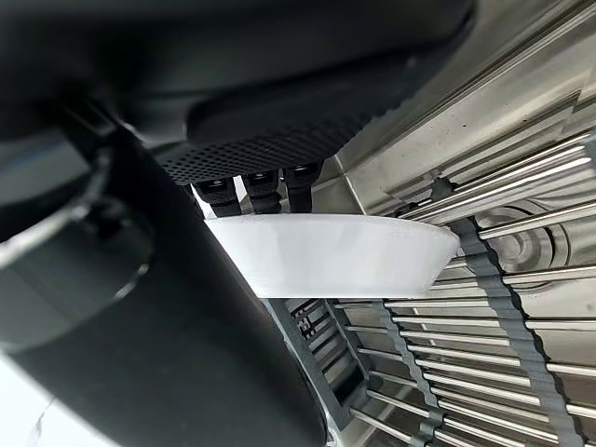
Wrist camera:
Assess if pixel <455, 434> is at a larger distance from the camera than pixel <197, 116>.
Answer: yes
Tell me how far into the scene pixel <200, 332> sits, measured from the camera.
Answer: 5 cm
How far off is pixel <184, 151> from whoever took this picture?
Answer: 6 cm
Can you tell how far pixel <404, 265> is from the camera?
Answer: 12 cm
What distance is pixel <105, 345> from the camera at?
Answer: 4 cm
